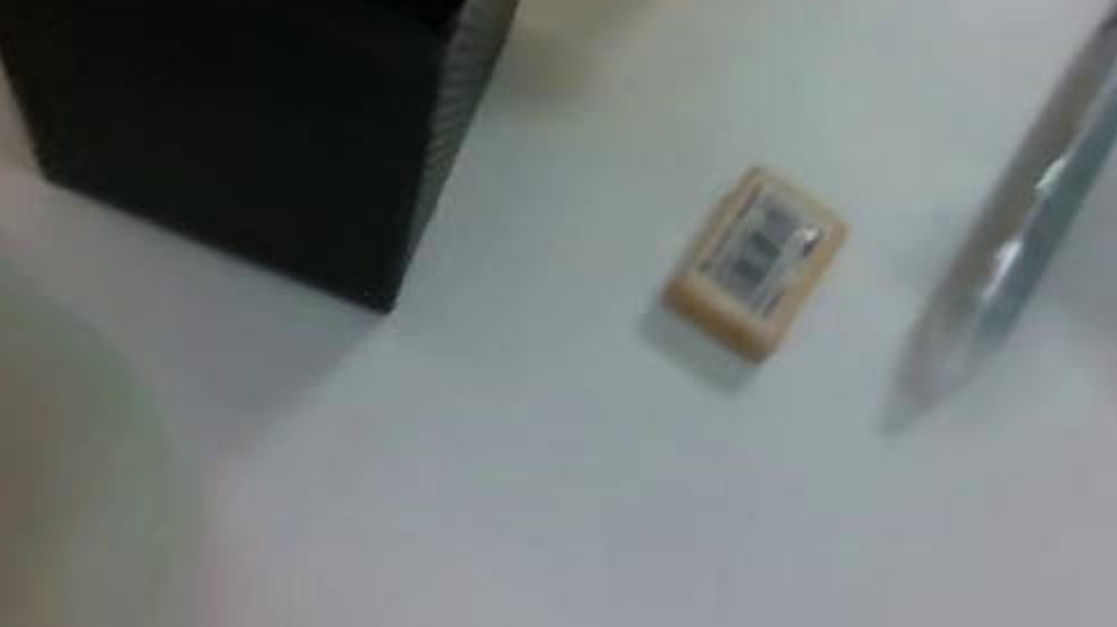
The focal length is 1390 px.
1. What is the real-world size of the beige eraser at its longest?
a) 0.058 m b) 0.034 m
b) 0.034 m
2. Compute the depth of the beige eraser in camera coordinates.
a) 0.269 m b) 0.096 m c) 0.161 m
a) 0.269 m
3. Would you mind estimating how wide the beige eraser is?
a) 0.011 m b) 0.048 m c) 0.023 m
c) 0.023 m
